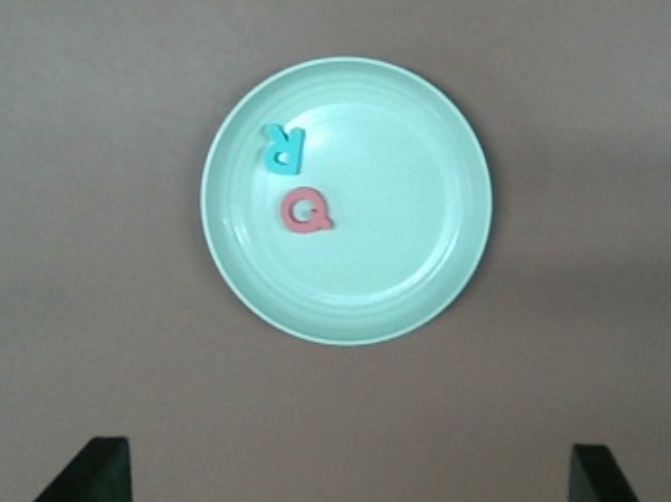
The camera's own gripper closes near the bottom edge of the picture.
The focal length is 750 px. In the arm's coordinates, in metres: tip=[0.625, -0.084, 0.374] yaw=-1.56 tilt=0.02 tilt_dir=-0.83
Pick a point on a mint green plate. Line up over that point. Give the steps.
Mint green plate: at (364, 272)
Going straight down, the gripper lands at: (376, 247)
Offset right in the image ≈ -0.009 m
Offset up in the image ≈ -0.017 m
Image right, in the arm's axes = (cos(yaw), sin(yaw)) = (cos(-1.56), sin(-1.56)) = (0.011, -1.000)
Image up, in the arm's axes = (-sin(yaw), cos(yaw)) = (1.000, 0.011)
Move = offset right × image right + offset up × image up = -0.009 × (0.011, -1.000) + (-0.017) × (1.000, 0.011) = (-0.017, 0.009) m
Goal = tip + move = (0.625, -0.084) + (-0.017, 0.009) = (0.608, -0.075) m
Distance to move = √((-0.017)² + 0.009²) = 0.019 m
Already lined up (within 0.02 m)? 0.019 < 0.02, so yes
